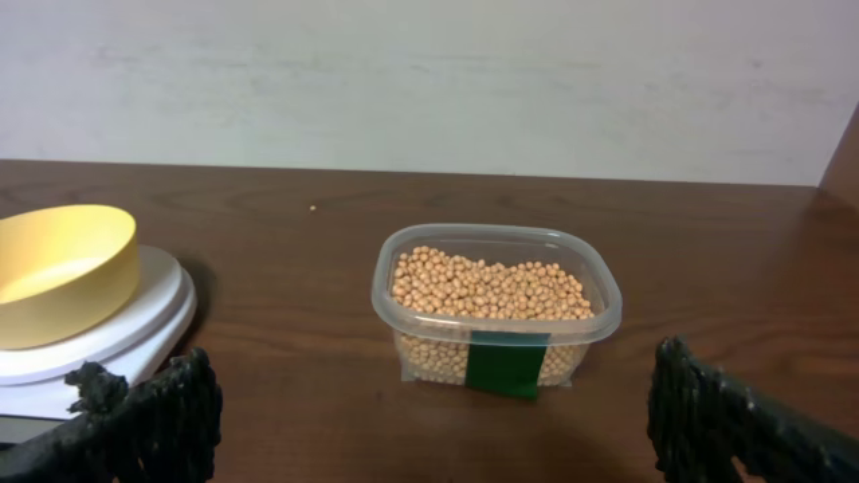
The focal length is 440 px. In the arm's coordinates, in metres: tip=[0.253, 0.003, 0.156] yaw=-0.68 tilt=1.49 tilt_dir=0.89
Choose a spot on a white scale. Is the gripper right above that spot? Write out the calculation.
White scale: pixel (129, 342)
Where the gripper would land: below the picture
Gap right in the picture ≈ -0.197 m
Gap up in the picture ≈ 0.151 m
Picture right, in the arm's axes = (cos(yaw), sin(yaw)) = (cos(-0.68), sin(-0.68)) = (0.778, -0.629)
Picture up, in the arm's axes = (-sin(yaw), cos(yaw)) = (0.629, 0.778)
Move = gap right × picture right + gap up × picture up = -0.197 × (0.778, -0.629) + 0.151 × (0.629, 0.778) = (-0.058, 0.241) m
Goal = tip + move = (0.253, 0.003) + (-0.058, 0.241) = (0.195, 0.244) m
Length of the move = √((-0.058)² + 0.241²) = 0.248 m
Lined up (within 0.02 m)? 0.248 ≥ 0.02, so no
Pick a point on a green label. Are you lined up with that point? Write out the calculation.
Green label: pixel (505, 354)
Where the gripper would land: below the picture
Gap right in the picture ≈ 0.050 m
Gap up in the picture ≈ 0.133 m
Picture right, in the arm's axes = (cos(yaw), sin(yaw)) = (cos(-0.68), sin(-0.68)) = (0.778, -0.629)
Picture up, in the arm's axes = (-sin(yaw), cos(yaw)) = (0.629, 0.778)
Move = gap right × picture right + gap up × picture up = 0.050 × (0.778, -0.629) + 0.133 × (0.629, 0.778) = (0.123, 0.072) m
Goal = tip + move = (0.253, 0.003) + (0.123, 0.072) = (0.376, 0.075) m
Length of the move = √(0.123² + 0.072²) = 0.143 m
Lined up (within 0.02 m)? 0.143 ≥ 0.02, so no
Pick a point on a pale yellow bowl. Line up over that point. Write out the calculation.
Pale yellow bowl: pixel (70, 263)
Where the gripper would land: below the picture
Gap right in the picture ≈ -0.271 m
Gap up in the picture ≈ 0.211 m
Picture right, in the arm's axes = (cos(yaw), sin(yaw)) = (cos(-0.68), sin(-0.68)) = (0.778, -0.629)
Picture up, in the arm's axes = (-sin(yaw), cos(yaw)) = (0.629, 0.778)
Move = gap right × picture right + gap up × picture up = -0.271 × (0.778, -0.629) + 0.211 × (0.629, 0.778) = (-0.078, 0.335) m
Goal = tip + move = (0.253, 0.003) + (-0.078, 0.335) = (0.175, 0.338) m
Length of the move = √((-0.078)² + 0.335²) = 0.344 m
Lined up already (within 0.02 m)? 0.344 ≥ 0.02, so no
